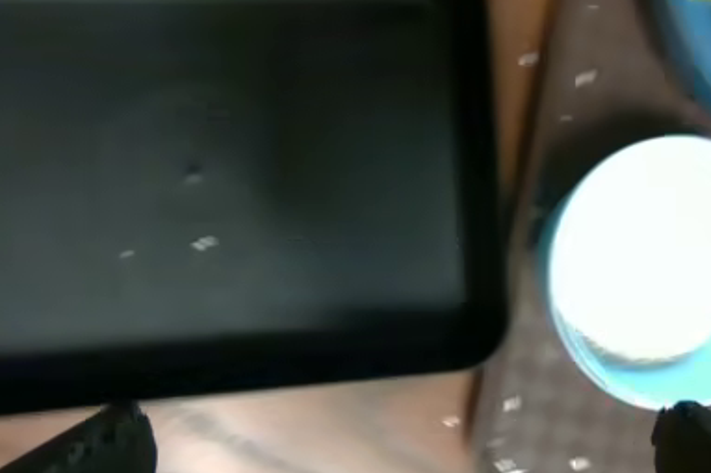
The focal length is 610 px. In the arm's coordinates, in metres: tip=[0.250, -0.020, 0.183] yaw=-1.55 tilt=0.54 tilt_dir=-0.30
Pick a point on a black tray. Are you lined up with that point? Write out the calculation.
Black tray: at (151, 154)
Where the gripper would land: (322, 312)
Offset right in the picture ~ -0.079 m
Offset up in the picture ~ 0.072 m
Picture right, in the arm's axes = (cos(yaw), sin(yaw)) = (cos(-1.55), sin(-1.55)) = (0.021, -1.000)
Picture up, in the arm's axes = (-sin(yaw), cos(yaw)) = (1.000, 0.021)
Move = offset right * picture right + offset up * picture up = -0.079 * (0.021, -1.000) + 0.072 * (1.000, 0.021) = (0.070, 0.081) m
Goal = tip + move = (0.250, -0.020) + (0.070, 0.081) = (0.320, 0.061) m
Length of the move = sqrt(0.070**2 + 0.081**2) = 0.107 m
Lined up (within 0.02 m)? 0.107 >= 0.02, so no
